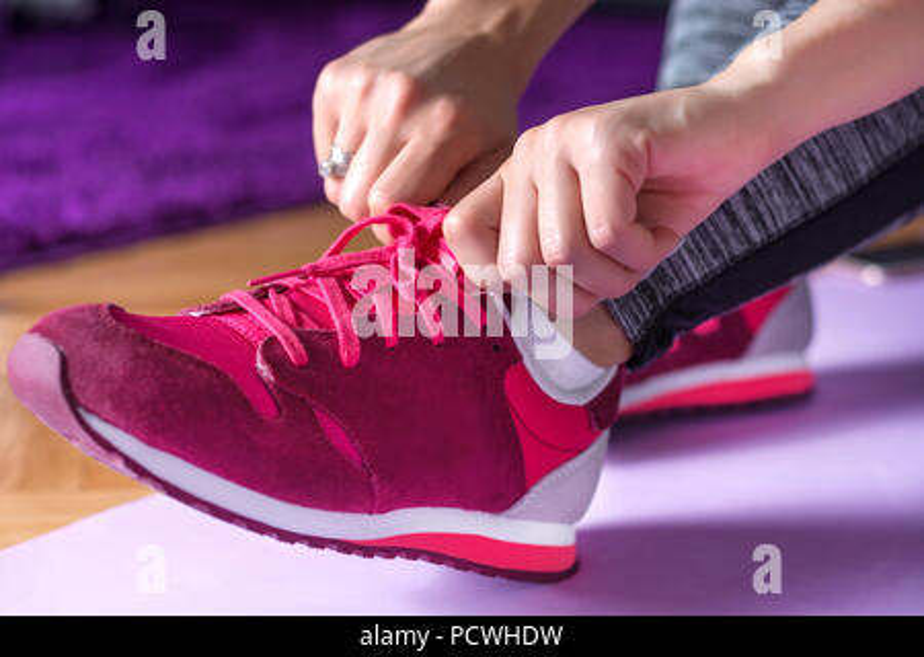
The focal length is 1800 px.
[INFO] range to the white sock @ column 559, row 362: 80.1 cm
[INFO] the pink sneaker @ column 333, row 415 overall length: 25.1 cm
